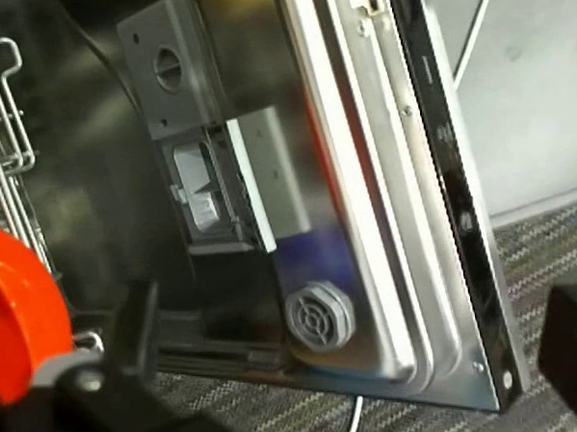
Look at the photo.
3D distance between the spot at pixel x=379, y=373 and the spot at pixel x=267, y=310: 11.4 cm
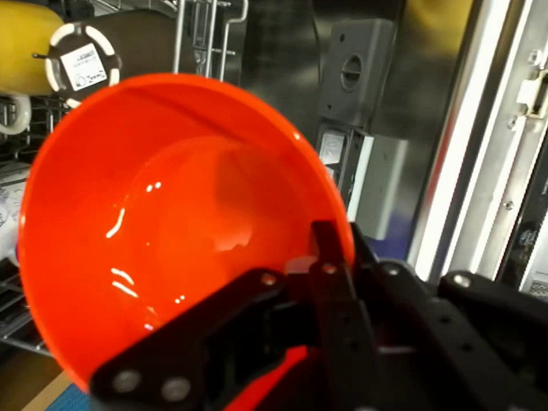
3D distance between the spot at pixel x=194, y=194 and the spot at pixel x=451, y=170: 20.9 cm
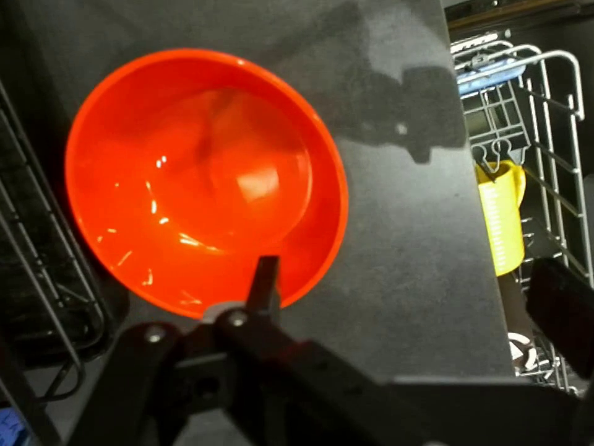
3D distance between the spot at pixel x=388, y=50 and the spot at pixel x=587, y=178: 46.3 cm
